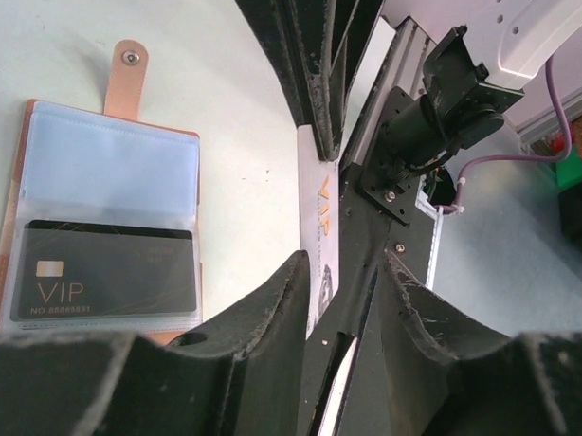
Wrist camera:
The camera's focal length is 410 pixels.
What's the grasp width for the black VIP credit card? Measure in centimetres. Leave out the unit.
5.2
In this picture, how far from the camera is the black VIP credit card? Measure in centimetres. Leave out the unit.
22.2
